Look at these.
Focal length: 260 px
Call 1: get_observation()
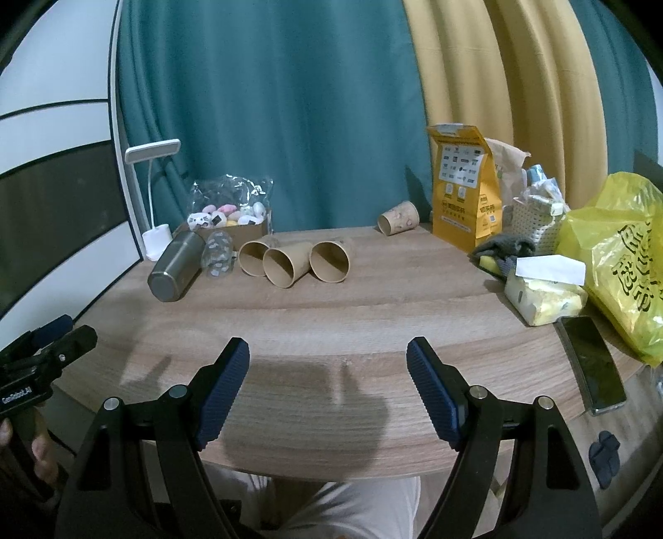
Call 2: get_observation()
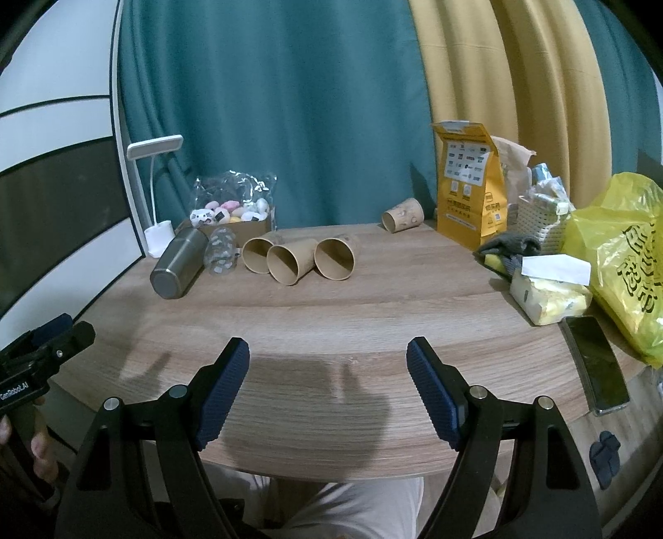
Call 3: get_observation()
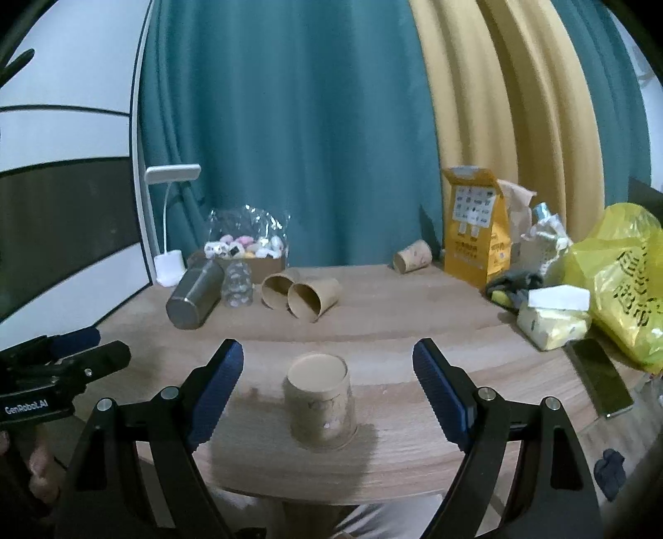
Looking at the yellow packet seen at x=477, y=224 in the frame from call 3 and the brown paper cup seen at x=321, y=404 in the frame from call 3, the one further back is the yellow packet.
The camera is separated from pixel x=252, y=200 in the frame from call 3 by sixty-four centimetres.
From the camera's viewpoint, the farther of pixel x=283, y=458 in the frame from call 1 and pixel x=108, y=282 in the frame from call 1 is pixel x=108, y=282 in the frame from call 1.
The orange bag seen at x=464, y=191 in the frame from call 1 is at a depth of forty-three centimetres.
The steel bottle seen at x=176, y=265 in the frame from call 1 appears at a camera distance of forty-two centimetres.
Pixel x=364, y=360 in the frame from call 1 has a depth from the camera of twenty-eight centimetres.
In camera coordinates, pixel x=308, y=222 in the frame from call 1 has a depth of seventy centimetres.
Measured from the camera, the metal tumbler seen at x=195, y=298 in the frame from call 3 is forty-one centimetres away.
